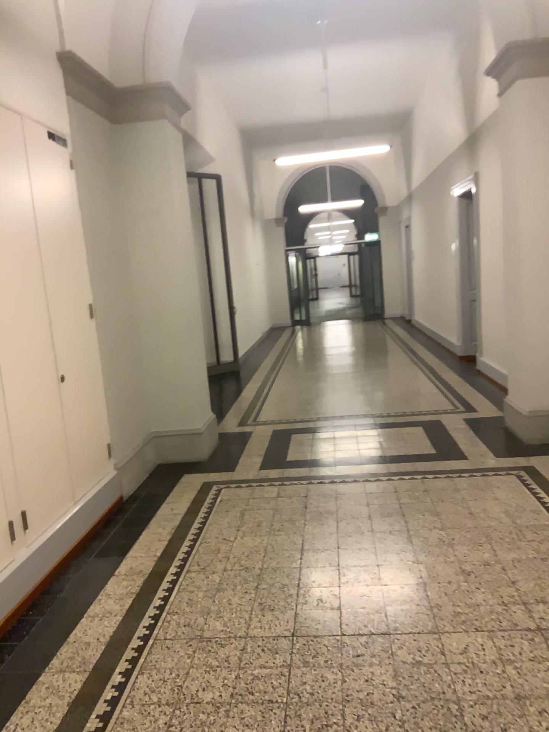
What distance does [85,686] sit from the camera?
235 centimetres

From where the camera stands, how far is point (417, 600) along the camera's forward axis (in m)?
2.76

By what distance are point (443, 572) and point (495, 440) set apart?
2.16 meters

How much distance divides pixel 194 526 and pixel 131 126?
3042mm

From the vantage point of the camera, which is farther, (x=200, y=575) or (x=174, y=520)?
(x=174, y=520)

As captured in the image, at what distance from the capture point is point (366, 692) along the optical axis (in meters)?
2.20

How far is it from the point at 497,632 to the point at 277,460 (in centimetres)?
261

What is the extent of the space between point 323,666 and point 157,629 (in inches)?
30.6

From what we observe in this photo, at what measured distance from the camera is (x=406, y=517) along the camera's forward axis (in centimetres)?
368

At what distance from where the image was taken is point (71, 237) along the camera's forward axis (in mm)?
3803

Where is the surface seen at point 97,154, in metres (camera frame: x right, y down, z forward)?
(-1.26, -1.46, 4.39)

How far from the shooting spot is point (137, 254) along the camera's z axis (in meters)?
4.85

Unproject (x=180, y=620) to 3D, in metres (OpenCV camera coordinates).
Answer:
(-0.42, 1.17, 2.74)

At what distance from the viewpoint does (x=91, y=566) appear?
3.33 meters

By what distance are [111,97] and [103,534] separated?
3192mm

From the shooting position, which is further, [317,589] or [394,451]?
[394,451]

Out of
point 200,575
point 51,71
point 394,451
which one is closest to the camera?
point 200,575

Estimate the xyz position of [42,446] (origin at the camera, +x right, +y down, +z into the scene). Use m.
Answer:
(-1.23, 0.47, 3.28)

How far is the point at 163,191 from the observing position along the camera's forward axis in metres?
4.95

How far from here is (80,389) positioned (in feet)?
12.5

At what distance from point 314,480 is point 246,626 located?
186 cm

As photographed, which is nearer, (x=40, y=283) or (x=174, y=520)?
(x=40, y=283)

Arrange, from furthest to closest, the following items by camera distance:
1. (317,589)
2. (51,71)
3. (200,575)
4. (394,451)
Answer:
1. (394,451)
2. (51,71)
3. (200,575)
4. (317,589)
